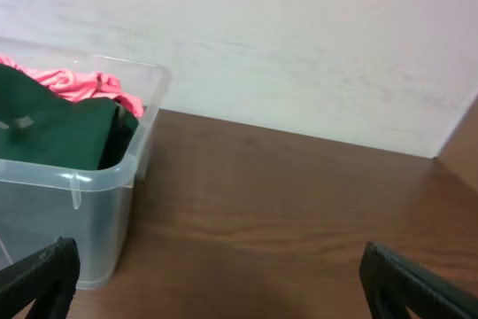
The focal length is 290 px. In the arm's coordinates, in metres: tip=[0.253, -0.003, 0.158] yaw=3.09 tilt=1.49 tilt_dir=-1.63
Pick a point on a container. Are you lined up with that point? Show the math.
Container: pixel (106, 177)
Spot straight below the gripper: below the picture
Error right in the picture ≈ -0.067 m
Error up in the picture ≈ 0.083 m
Picture right, in the arm's axes = (cos(yaw), sin(yaw)) = (cos(3.09), sin(3.09)) = (-0.999, 0.052)
Picture up, in the arm's axes = (-sin(yaw), cos(yaw)) = (-0.052, -0.999)
Move = error right · picture right + error up · picture up = -0.067 · (-0.999, 0.052) + 0.083 · (-0.052, -0.999) = (0.063, -0.086) m
Target = tip + move = (0.253, -0.003) + (0.063, -0.086) = (0.316, -0.089) m
Distance to move = √(0.063² + (-0.086)²) = 0.107 m
Lined up (within 0.02 m)? 0.107 ≥ 0.02, so no
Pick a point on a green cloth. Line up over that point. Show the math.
Green cloth: pixel (18, 124)
Spot straight below the gripper: below the picture
Error right in the picture ≈ -0.152 m
Error up in the picture ≈ 0.134 m
Picture right, in the arm's axes = (cos(yaw), sin(yaw)) = (cos(3.09), sin(3.09)) = (-0.999, 0.052)
Picture up, in the arm's axes = (-sin(yaw), cos(yaw)) = (-0.052, -0.999)
Move = error right · picture right + error up · picture up = -0.152 · (-0.999, 0.052) + 0.134 · (-0.052, -0.999) = (0.145, -0.142) m
Target = tip + move = (0.253, -0.003) + (0.145, -0.142) = (0.398, -0.145) m
Distance to move = √(0.145² + (-0.142)²) = 0.203 m
Lined up before moving (within 0.02 m)? 0.203 ≥ 0.02, so no
